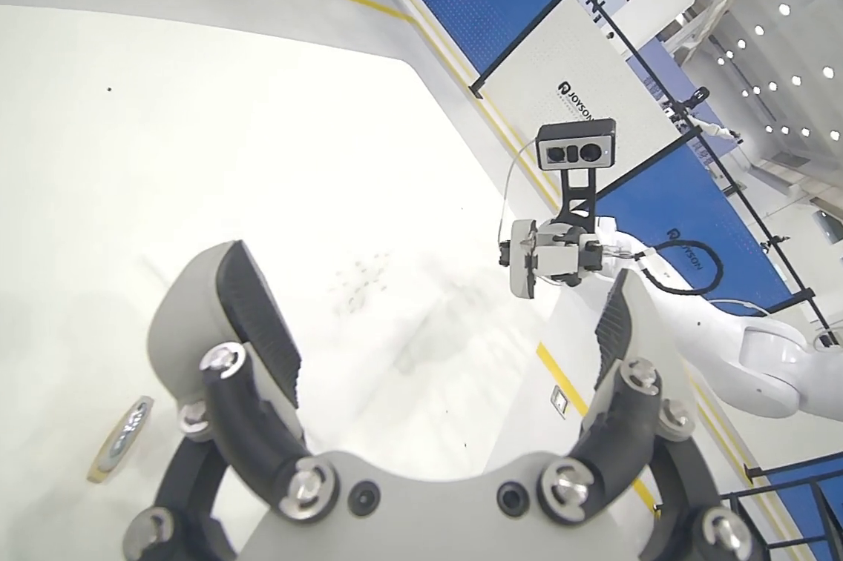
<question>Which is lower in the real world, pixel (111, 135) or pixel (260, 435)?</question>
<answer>Pixel (111, 135).</answer>
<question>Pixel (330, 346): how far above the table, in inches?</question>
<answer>About 0 in.</answer>
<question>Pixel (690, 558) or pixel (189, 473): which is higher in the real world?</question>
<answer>Pixel (690, 558).</answer>
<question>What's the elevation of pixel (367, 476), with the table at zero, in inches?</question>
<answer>About 9 in.</answer>
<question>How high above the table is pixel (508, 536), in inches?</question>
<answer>About 10 in.</answer>
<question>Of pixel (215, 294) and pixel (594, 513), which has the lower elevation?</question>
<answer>Pixel (215, 294).</answer>
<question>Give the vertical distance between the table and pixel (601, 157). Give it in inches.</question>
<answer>About 10 in.</answer>
